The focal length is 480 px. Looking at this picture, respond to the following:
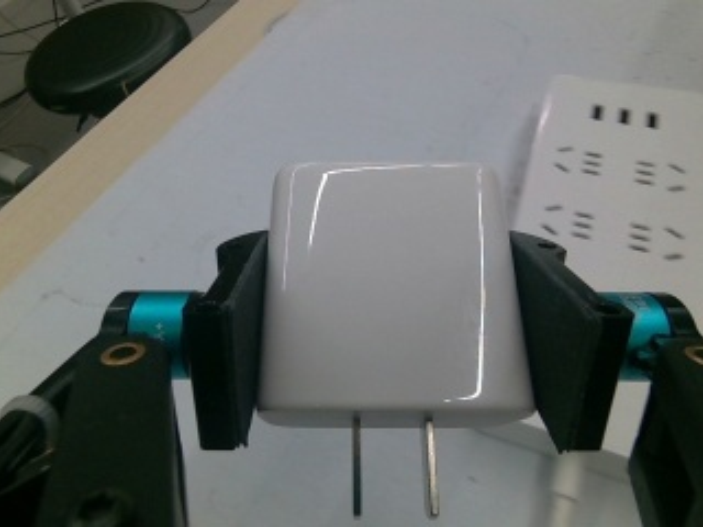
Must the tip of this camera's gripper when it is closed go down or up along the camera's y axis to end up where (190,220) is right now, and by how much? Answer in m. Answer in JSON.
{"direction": "up", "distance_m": 0.034}

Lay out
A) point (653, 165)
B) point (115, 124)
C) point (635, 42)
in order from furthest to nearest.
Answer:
point (115, 124)
point (635, 42)
point (653, 165)

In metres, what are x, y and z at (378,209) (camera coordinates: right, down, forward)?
(0.006, -0.011, 0.100)

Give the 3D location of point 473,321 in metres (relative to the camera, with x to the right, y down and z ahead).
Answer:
(0.023, 0.011, 0.089)

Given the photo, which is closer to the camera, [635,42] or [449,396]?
[449,396]

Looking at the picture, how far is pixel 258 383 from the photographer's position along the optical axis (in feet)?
0.290

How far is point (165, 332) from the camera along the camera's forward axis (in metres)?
0.079

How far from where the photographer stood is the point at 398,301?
92 millimetres

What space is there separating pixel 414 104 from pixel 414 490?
9.71 inches

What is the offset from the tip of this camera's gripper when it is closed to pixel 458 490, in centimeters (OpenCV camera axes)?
(3.7, 8.8, 8.6)

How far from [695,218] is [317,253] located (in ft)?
0.700

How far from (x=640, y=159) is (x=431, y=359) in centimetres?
22.3

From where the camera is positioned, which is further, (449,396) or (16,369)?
(16,369)

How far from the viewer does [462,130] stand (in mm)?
315

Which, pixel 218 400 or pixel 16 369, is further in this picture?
pixel 16 369

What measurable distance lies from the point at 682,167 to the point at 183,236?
0.277 meters

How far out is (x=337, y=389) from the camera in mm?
86

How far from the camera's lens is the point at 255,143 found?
0.329 m

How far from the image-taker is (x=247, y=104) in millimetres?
354

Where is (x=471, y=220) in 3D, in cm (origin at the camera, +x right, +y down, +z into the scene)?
(2.5, -0.9, 9.9)

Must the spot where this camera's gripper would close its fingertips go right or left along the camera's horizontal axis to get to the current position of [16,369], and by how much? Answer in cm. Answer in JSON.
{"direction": "left", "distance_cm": 18.9}

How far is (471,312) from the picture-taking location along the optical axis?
0.090 meters

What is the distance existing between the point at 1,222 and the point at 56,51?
721 mm

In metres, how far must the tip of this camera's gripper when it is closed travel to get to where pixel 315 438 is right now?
0.129

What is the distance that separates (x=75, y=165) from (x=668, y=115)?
0.395m

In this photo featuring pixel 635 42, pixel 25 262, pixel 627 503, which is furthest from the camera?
pixel 635 42

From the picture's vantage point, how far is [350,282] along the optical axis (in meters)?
0.094
